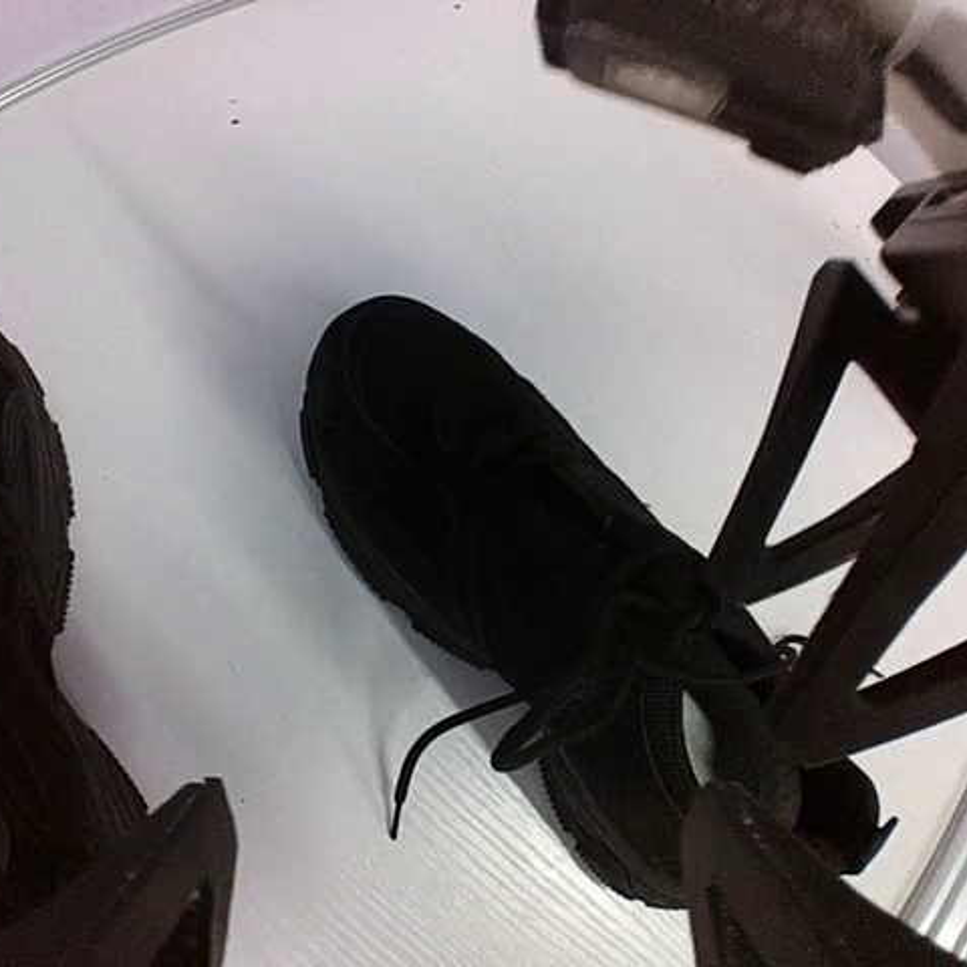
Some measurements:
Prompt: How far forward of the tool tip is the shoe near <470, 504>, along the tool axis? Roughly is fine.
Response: 5 in

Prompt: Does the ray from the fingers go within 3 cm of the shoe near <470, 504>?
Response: Yes

